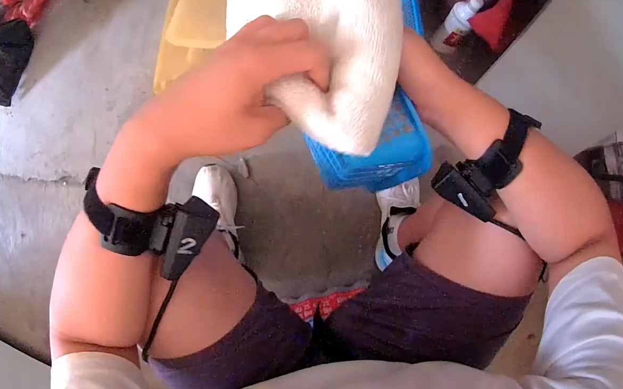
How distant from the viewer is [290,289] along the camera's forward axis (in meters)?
0.815

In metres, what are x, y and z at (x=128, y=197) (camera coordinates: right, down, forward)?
(-0.124, 0.002, 0.198)

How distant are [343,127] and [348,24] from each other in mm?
79

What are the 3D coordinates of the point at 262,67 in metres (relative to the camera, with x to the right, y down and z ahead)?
(-0.030, -0.081, 0.196)

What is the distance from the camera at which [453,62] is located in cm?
79.8

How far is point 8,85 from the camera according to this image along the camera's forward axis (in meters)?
0.724

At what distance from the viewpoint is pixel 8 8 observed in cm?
65.4

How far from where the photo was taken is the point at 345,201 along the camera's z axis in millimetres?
816

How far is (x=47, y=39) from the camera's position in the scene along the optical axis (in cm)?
76.3

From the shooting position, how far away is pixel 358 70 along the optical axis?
209 mm

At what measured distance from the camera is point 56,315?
0.215 meters

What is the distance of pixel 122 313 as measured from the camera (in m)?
0.227

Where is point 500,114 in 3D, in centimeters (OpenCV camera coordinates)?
(16.6, -6.7, 24.4)
